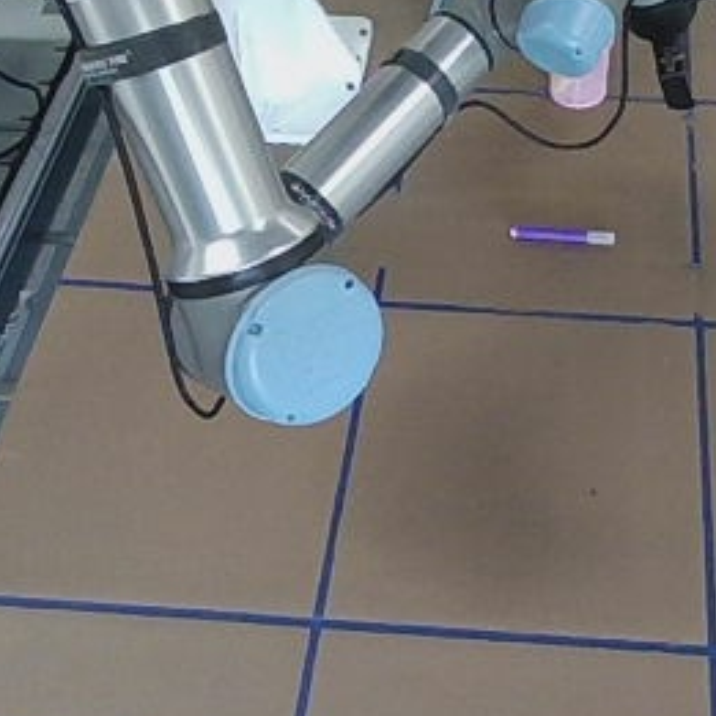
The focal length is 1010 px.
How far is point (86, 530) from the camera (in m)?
1.084
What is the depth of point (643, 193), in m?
1.362
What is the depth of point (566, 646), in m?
1.009
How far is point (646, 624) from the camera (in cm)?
102.5
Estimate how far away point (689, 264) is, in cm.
129.4
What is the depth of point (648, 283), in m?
1.272
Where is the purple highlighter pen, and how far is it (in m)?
(539, 234), 1.314 m
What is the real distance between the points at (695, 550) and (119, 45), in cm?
74.1
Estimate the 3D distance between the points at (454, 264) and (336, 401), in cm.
58.5
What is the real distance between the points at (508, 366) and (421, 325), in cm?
12.3
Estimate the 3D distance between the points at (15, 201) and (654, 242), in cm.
167.5
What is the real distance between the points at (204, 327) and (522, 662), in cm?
49.8
